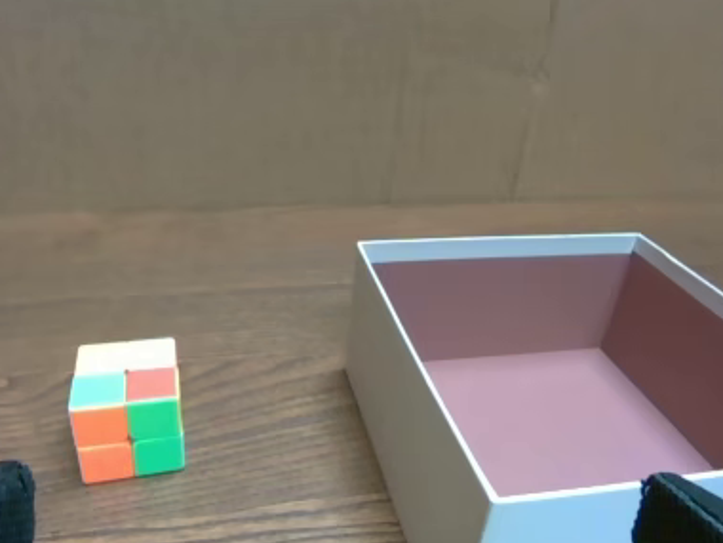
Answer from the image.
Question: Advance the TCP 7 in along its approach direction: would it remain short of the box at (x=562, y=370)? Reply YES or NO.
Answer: YES

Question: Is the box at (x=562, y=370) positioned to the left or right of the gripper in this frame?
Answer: right

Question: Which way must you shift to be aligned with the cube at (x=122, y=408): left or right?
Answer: left

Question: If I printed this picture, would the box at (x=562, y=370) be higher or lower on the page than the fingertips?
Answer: higher

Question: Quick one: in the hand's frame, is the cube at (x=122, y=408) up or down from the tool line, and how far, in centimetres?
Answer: down by 10.8

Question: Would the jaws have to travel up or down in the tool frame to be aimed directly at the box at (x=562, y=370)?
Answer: down

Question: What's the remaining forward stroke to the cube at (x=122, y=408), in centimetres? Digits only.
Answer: 15.7

